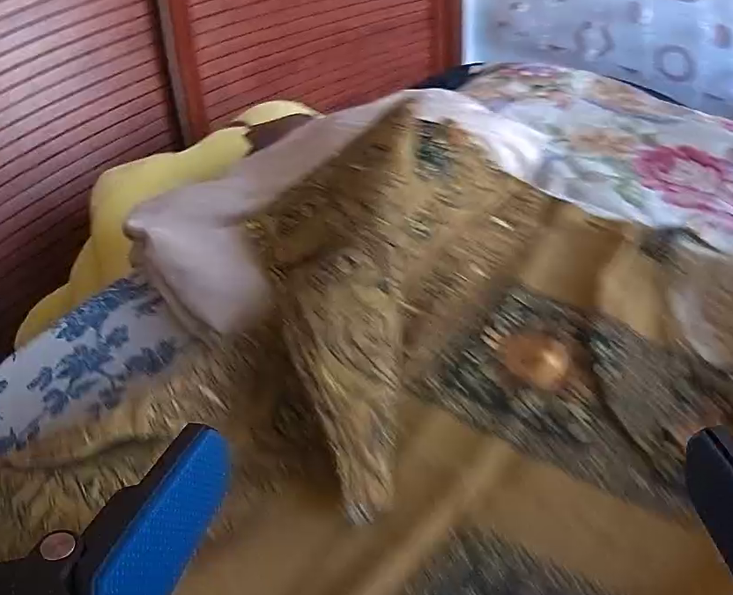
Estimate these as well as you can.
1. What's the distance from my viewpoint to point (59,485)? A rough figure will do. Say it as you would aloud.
Two hundred twelve millimetres.
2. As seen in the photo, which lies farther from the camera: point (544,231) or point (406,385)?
Point (544,231).
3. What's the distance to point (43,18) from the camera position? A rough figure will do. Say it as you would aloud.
Five hundred seventy-eight millimetres.
